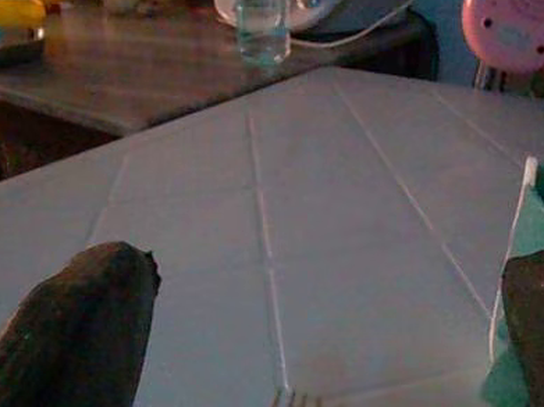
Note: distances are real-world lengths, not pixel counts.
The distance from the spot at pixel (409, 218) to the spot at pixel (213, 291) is 13.9 cm.
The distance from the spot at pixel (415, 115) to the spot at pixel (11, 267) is 38.7 cm.
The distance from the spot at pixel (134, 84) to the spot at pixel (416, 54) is 49.3 cm.
